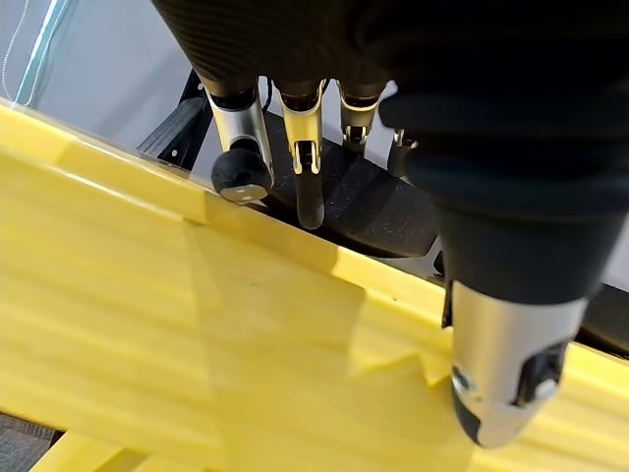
what's the real distance the surface at 614,362 to the surface at 372,48
Report lengths in millimeters. Use a full sentence. The straight-line distance between the surface at 614,362 and the surface at 372,48 is 116 mm.
Which object has the greater depth, the surface at 62,283 or the surface at 372,48? Use a full sentence. For the surface at 62,283 versus the surface at 372,48, the deeper object is the surface at 62,283.
What's farther from the viewpoint: the surface at 196,21 or the surface at 614,362? Use a full sentence. Comparing the surface at 196,21 with the surface at 614,362, the object at greater depth is the surface at 614,362.
How far is the surface at 40,230 from where the picture was taken? Report lengths in millimeters. Use a full sentence. As far as I can tell, the surface at 40,230 is 99 mm from the camera.
Give an estimate of the distance between the surface at 196,21 and the surface at 40,230. Report lengths in millimeters. Use a full sentence. The 3D distance between the surface at 196,21 and the surface at 40,230 comes to 84 mm.
